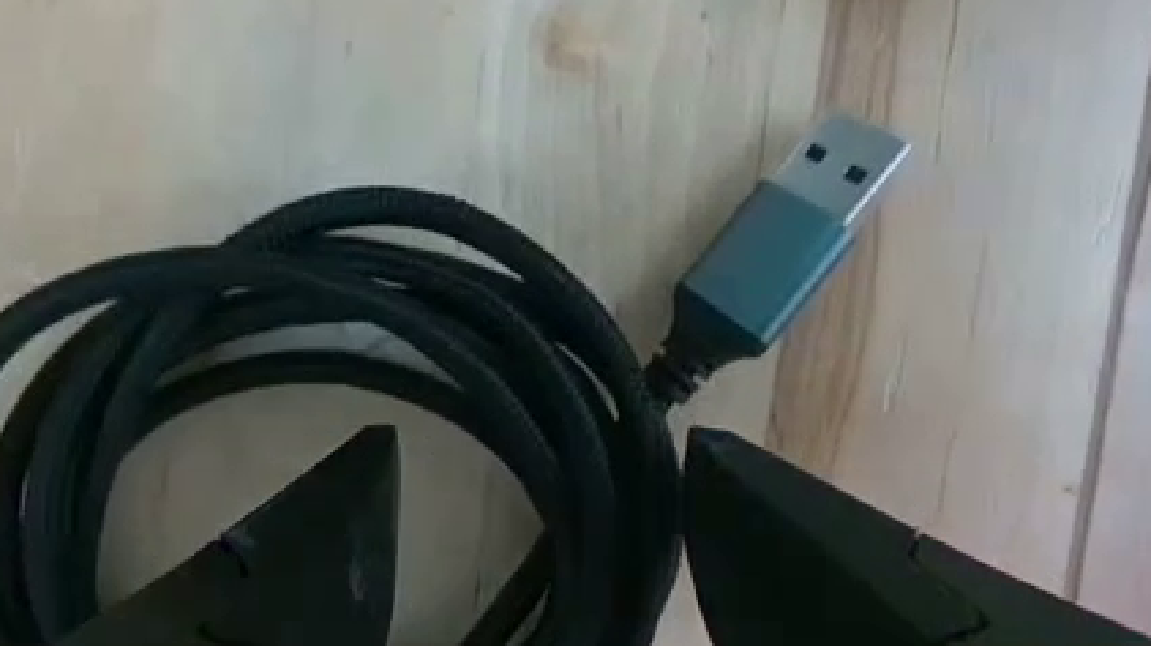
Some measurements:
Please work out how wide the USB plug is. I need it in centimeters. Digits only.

1.3

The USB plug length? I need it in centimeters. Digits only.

4.3

